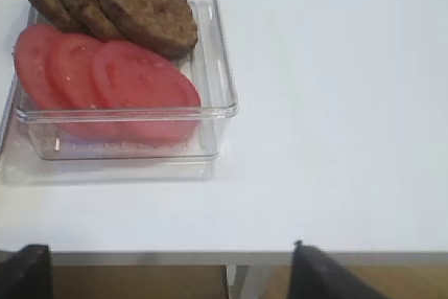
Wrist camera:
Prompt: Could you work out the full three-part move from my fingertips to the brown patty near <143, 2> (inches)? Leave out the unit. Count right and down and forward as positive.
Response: -0.8, -1.9, +11.6

